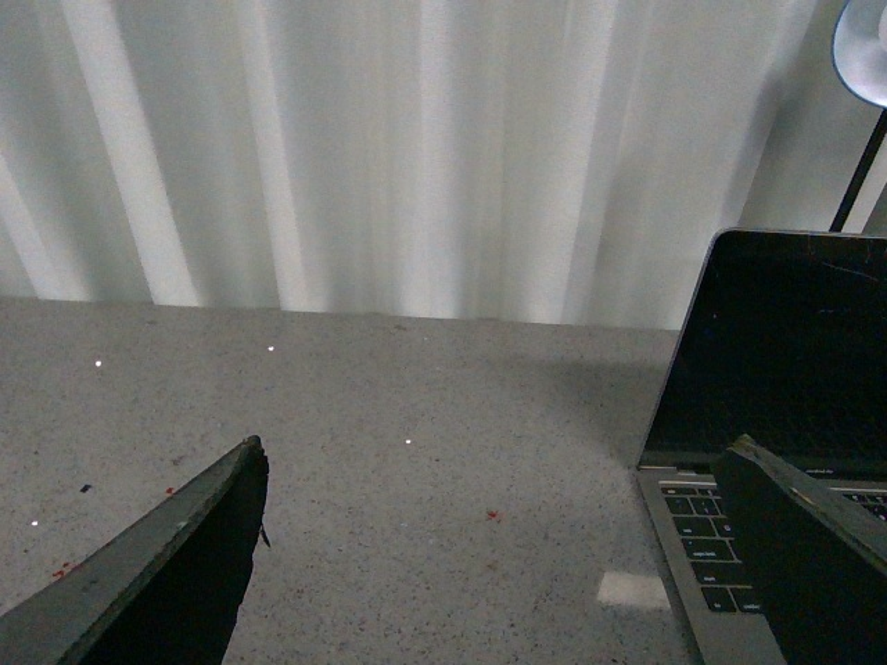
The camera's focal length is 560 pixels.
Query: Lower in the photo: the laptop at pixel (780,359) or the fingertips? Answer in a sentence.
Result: In the photo, the fingertips appear lower than the laptop at pixel (780,359).
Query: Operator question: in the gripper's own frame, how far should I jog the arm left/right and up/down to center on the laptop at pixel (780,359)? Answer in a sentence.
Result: To line the gripper up with the laptop at pixel (780,359) in its own frame, it should move 21.8 cm right and 12.6 cm down.
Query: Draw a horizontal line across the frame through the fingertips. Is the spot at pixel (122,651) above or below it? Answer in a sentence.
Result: The spot at pixel (122,651) appears below the fingertips in the frame.
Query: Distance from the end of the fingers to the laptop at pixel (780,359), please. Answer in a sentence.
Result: The laptop at pixel (780,359) lies roughly 34.4 cm from the fingertips.
